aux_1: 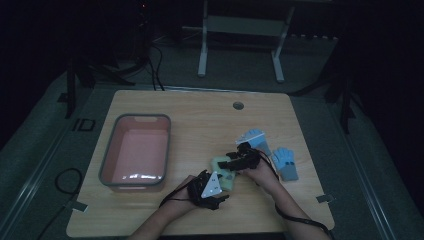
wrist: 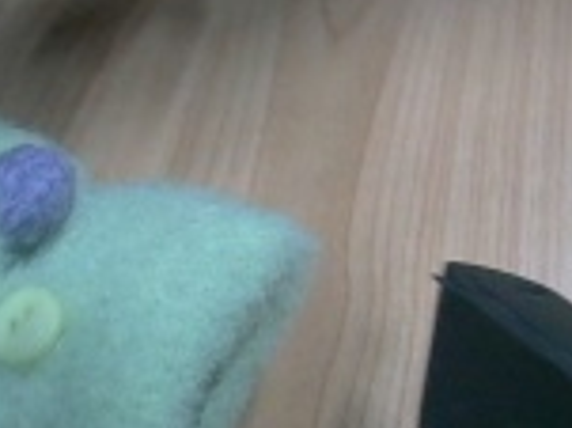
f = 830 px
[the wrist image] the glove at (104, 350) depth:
4.0 in.
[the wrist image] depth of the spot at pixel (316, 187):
6.4 in.
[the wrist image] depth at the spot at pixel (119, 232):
4.4 in.
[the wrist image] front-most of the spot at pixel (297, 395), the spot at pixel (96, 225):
The spot at pixel (96, 225).
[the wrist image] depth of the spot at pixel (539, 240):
6.0 in.
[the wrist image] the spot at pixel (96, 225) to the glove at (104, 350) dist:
0.8 in.
